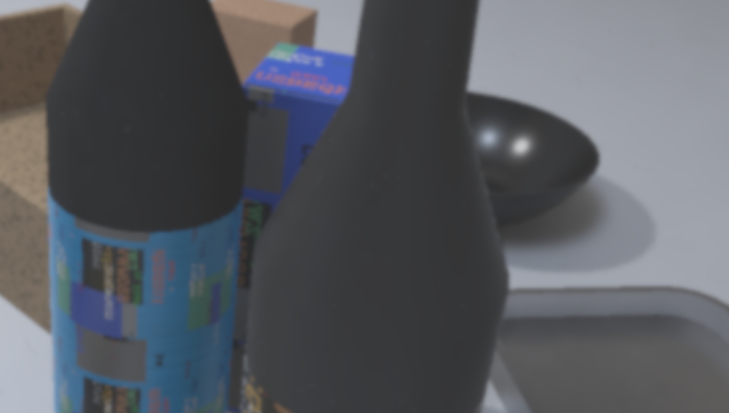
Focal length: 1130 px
<question>What's the z-distance of the bottle seen at (370, 344) from the camera in centimetres?</question>
<answer>~30.4 cm</answer>
<question>What's the z-distance of the spot at pixel (80, 137) from the camera in centimetres?</question>
<answer>~39.4 cm</answer>
<question>What's the z-distance of the spot at pixel (32, 217) from the camera in centimetres?</question>
<answer>~57.4 cm</answer>
